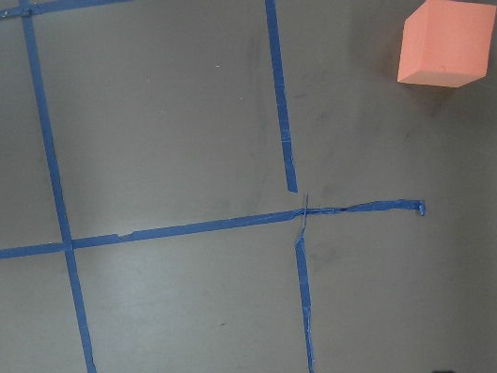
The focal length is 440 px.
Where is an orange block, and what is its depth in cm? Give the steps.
Position in the image: (446, 37)
Edges: (403, 38), (489, 49)
Span in the image = √((489 − 403)² + (49 − 38)²) = 87 px
Physical span ≈ 7.9 cm
Distance from the camera = focal length × physical span / span in the image = 440 × 7.9 / 87 = 40.0 cm
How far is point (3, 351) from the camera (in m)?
0.483
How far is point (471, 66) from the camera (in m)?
0.385
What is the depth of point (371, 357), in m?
0.485
